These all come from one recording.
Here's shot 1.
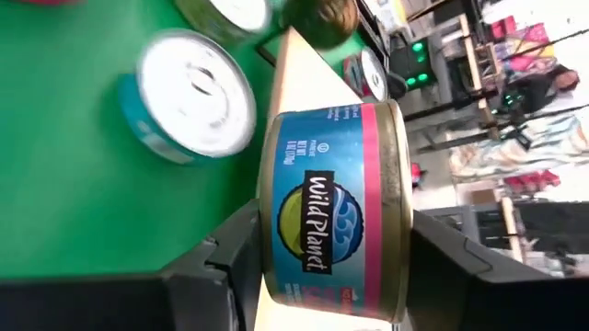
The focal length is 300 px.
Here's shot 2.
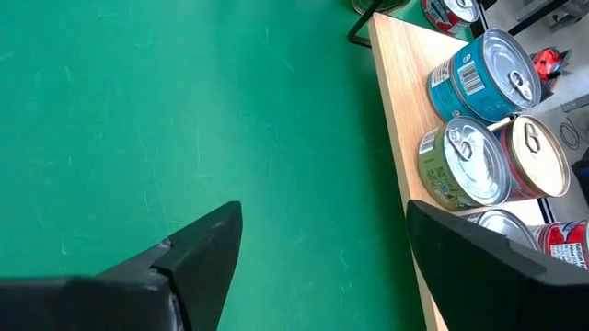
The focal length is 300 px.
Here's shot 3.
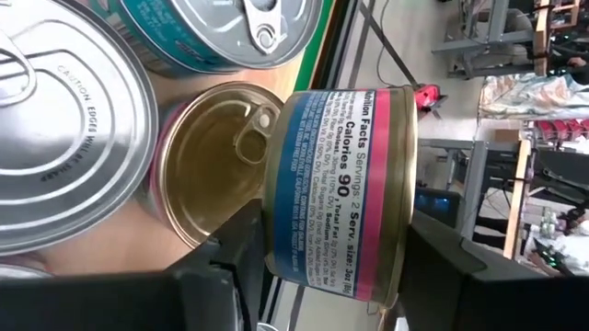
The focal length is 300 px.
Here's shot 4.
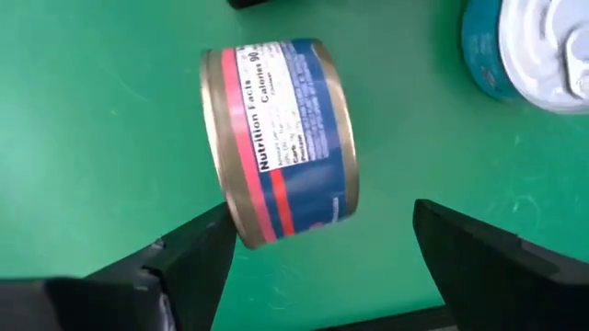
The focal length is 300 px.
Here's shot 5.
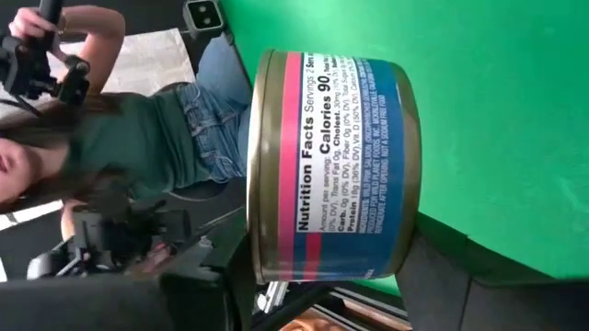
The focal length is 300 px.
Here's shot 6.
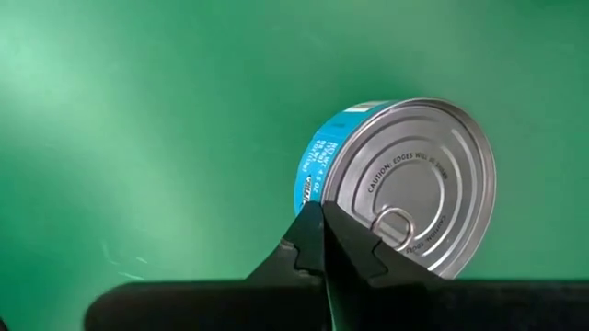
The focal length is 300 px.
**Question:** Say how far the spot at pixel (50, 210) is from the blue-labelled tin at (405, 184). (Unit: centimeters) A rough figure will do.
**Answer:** About 28 cm, straight-line.

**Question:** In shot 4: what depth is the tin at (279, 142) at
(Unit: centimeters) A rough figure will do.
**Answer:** Depth: 9 cm.

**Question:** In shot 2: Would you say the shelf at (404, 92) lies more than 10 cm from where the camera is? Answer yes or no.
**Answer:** yes

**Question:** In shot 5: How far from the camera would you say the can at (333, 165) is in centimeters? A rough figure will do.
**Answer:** Estimated at 8 cm.

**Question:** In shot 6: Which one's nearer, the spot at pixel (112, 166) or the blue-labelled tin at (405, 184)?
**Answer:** the blue-labelled tin at (405, 184)

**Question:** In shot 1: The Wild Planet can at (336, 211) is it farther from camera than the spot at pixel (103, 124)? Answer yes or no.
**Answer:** no

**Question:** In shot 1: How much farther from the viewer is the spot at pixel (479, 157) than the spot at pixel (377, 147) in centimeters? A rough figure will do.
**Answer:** The spot at pixel (479, 157) sits 383 cm further back.

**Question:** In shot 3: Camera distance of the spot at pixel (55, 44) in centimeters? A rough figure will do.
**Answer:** 10 cm or so.

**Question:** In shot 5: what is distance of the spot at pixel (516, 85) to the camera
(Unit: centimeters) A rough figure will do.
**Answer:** 18 cm or so.

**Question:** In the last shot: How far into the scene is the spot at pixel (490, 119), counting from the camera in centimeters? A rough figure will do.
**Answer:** Close to 15 cm.

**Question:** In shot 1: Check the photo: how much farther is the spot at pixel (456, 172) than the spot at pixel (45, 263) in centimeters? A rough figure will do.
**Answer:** The spot at pixel (456, 172) is 393 cm farther back.

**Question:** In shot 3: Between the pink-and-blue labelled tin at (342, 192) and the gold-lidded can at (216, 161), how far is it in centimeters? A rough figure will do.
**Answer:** 8 cm

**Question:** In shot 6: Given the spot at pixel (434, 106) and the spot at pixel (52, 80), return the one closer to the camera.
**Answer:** The spot at pixel (434, 106) is closer.

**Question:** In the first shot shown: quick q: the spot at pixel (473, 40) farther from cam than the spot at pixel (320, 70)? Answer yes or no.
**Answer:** yes

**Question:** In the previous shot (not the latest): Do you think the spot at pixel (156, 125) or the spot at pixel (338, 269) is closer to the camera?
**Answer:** The spot at pixel (338, 269) is closest.

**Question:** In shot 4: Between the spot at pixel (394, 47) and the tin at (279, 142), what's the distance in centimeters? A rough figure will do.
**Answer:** Somewhere around 11 cm.

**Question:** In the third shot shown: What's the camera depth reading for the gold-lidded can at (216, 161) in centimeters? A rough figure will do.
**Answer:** Somewhere near 14 cm.

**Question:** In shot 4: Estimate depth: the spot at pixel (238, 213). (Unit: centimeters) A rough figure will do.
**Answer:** That's 10 cm.

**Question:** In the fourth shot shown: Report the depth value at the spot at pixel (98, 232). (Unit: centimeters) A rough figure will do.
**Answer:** About 20 cm.

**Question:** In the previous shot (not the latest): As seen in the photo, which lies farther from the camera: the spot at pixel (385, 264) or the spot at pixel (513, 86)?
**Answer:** The spot at pixel (513, 86), by depth.

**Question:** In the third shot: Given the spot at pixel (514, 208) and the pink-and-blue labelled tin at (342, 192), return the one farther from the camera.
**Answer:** The spot at pixel (514, 208) sits farther back.

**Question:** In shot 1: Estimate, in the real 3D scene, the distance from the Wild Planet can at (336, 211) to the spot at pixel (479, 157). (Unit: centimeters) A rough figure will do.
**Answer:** Around 454 cm.

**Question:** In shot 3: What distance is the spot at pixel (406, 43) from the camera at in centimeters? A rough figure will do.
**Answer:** Around 235 cm.

